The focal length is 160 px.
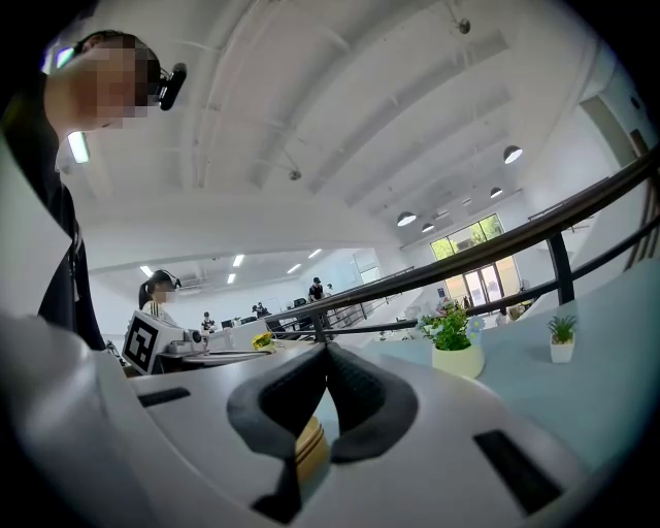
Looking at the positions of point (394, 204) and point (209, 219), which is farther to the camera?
point (394, 204)

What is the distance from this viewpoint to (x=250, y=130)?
1761 mm

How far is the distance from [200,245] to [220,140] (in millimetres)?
1634

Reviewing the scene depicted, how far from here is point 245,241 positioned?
245.2cm

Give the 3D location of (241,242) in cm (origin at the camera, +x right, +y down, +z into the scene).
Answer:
(-147.3, -39.0, 240.5)

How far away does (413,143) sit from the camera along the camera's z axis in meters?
2.85

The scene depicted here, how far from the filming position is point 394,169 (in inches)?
138.42

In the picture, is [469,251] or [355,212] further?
[355,212]

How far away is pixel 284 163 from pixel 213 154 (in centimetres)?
127.3

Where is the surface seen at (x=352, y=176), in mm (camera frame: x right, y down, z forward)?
(584, -2296, 3667)

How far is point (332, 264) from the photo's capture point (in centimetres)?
607.4

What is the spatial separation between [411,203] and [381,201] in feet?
4.14

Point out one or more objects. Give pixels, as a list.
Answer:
- containers [306,447]

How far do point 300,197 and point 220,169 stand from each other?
6.160 feet

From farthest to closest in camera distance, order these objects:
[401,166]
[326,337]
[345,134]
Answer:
[401,166]
[345,134]
[326,337]

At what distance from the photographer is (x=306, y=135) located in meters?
2.29

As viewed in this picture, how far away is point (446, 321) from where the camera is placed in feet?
0.99

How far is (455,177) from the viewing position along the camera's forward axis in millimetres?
3720
